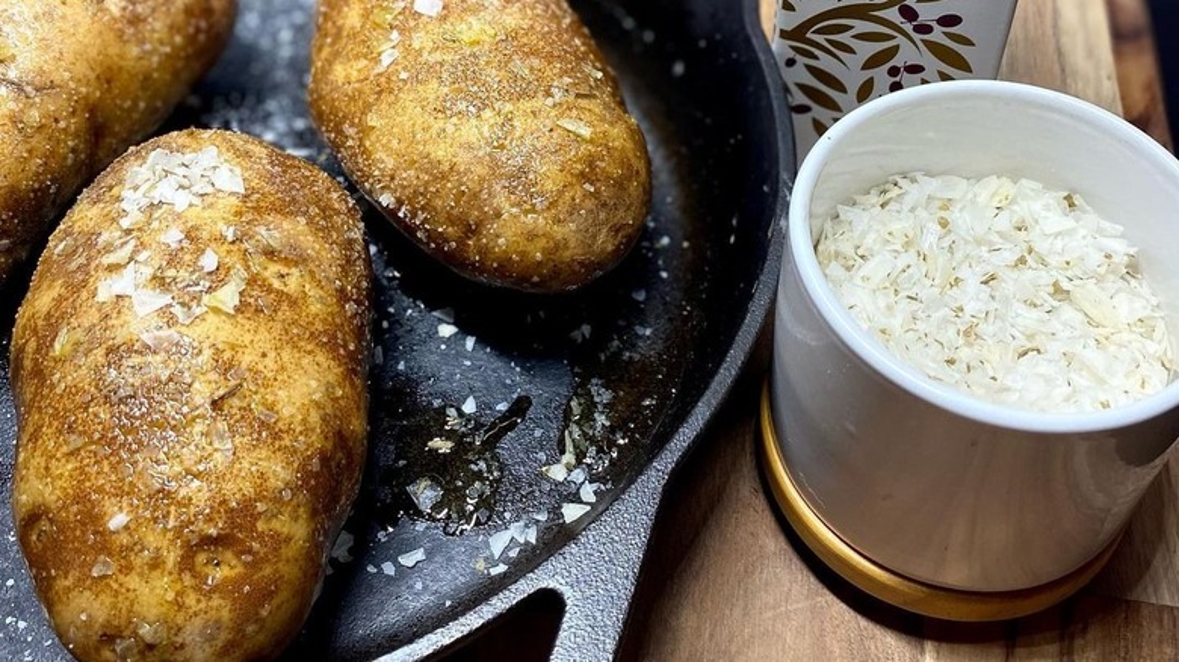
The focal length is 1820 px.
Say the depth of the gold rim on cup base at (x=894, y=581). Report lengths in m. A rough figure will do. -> Close to 0.41 m.
